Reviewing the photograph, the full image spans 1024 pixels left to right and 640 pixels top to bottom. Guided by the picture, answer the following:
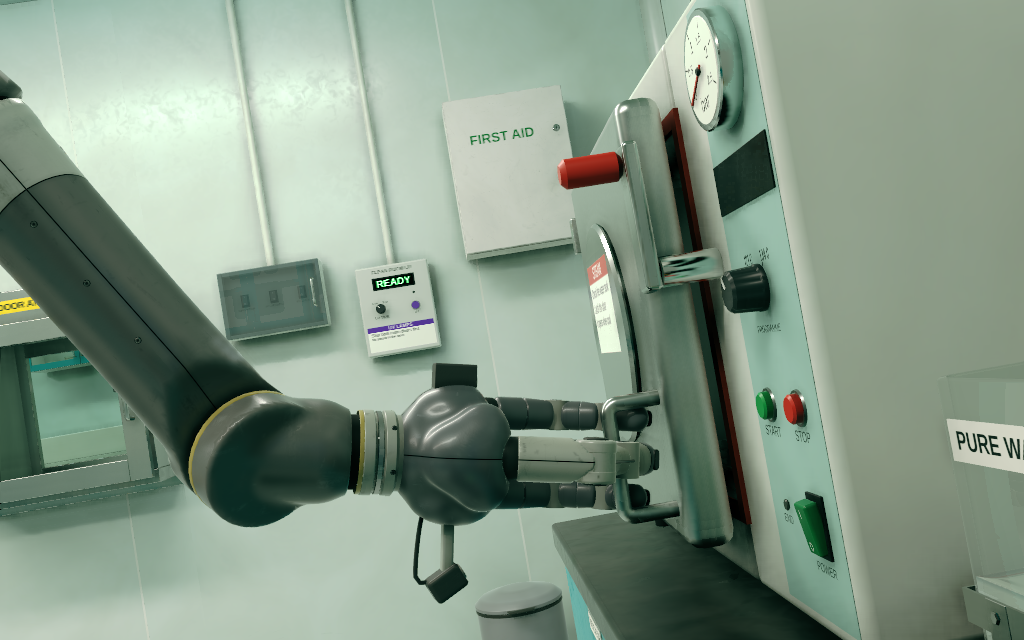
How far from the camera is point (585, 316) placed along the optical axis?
9.542 ft

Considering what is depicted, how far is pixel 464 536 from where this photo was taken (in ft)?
9.359

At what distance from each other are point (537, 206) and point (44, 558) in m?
1.799

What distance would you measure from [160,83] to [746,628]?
8.925 ft

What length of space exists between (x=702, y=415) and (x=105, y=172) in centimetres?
261.5

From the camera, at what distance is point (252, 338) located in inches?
112.07

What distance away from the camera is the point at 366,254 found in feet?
9.447

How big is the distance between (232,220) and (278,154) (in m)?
0.247

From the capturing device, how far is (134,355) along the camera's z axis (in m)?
0.583

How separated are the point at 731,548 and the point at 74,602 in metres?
2.582

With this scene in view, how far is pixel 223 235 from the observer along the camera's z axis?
285.7 centimetres

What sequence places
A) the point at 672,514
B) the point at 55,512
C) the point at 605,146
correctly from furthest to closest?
the point at 55,512 > the point at 605,146 > the point at 672,514

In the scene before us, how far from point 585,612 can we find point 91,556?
2295mm

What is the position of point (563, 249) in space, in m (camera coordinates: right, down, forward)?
(0.161, -0.220, 2.915)

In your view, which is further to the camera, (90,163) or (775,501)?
(90,163)

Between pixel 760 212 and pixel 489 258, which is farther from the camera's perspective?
pixel 489 258

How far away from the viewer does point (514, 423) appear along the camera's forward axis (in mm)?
717

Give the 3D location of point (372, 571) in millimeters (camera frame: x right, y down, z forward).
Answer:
(-422, 762, 2832)

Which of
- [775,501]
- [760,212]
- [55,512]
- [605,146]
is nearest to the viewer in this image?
[760,212]

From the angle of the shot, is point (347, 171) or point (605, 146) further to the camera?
point (347, 171)

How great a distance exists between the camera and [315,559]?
9.264 ft

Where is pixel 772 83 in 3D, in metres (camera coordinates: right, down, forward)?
(0.146, -0.132, 0.524)

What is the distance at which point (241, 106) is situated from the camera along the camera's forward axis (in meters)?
2.880
